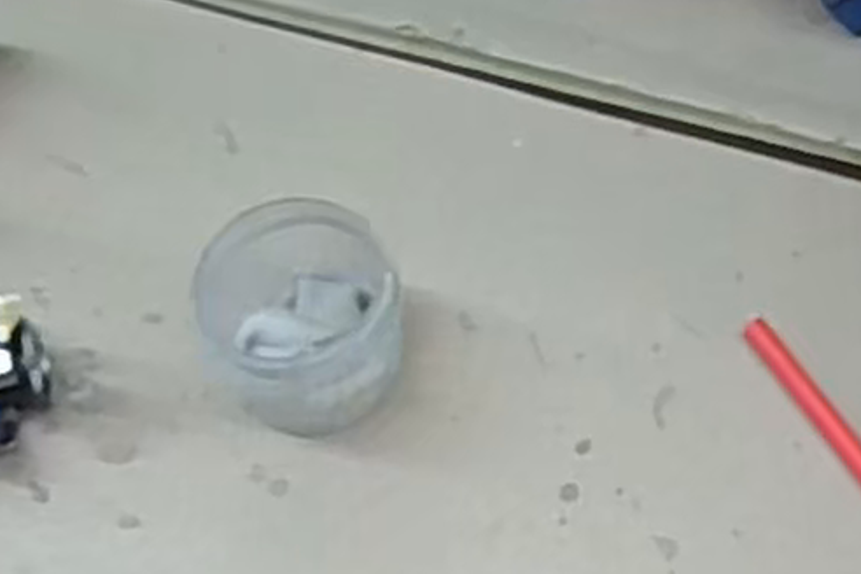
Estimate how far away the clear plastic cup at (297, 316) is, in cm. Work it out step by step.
Endpoints: (297, 196), (297, 435)
True size ≈ 6.7 cm
Size in pixels = 435 - 196 = 239 px
Focal length ≈ 1350 px
Distance from the camera = focal length × true size / size in pixels = 1350 × 6.7 / 239 = 37.8 cm
